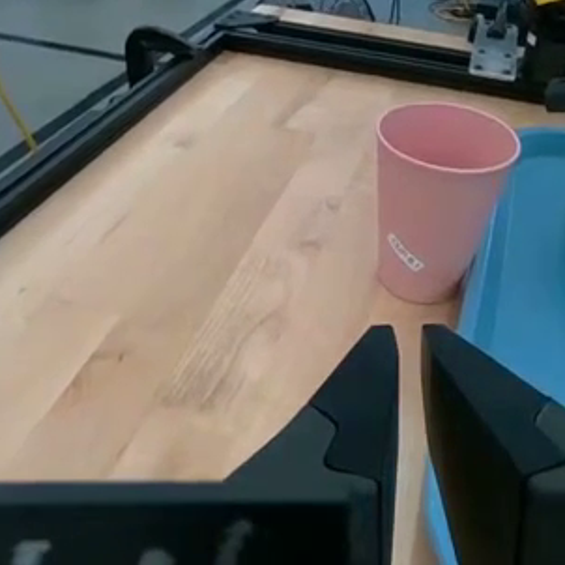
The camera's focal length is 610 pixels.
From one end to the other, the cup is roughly 12.0 cm.
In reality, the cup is 6.7 cm wide.
